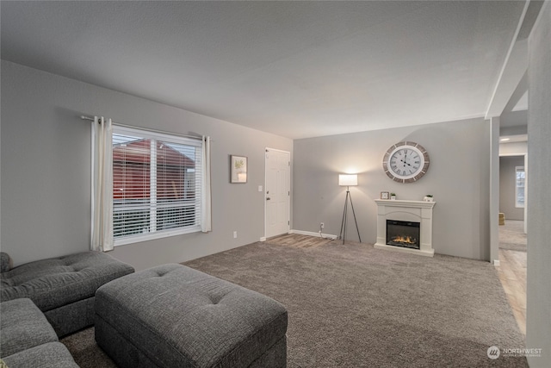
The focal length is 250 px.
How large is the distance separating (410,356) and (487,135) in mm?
4078

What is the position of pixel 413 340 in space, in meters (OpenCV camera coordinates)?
(1.13, 1.29, 2.08)

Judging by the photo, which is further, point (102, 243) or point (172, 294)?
point (102, 243)

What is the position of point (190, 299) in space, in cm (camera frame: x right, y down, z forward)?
(-56, 76, 167)

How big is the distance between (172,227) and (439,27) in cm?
398

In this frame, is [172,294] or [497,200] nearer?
[172,294]

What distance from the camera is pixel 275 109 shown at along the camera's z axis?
398 cm

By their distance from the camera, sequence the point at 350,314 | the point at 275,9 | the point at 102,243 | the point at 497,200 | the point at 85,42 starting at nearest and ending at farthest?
the point at 275,9 < the point at 85,42 < the point at 350,314 < the point at 102,243 < the point at 497,200

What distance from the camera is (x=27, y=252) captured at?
2.61 m

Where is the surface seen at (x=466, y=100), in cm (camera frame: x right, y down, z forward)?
(261, -114, 347)

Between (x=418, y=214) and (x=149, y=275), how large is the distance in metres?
4.53

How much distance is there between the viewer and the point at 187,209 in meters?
4.20

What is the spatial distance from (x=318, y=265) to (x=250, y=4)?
11.4ft

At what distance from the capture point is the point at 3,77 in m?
2.47

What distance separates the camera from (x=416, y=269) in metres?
3.82

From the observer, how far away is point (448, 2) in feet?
5.33

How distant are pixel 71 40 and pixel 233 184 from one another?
10.4 ft

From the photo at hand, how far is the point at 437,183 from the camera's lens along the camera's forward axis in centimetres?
469

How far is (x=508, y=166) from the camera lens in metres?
9.00

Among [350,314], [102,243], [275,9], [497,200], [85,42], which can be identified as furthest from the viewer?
[497,200]

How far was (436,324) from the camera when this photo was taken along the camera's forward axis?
2.32 m

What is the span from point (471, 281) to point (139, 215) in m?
4.60
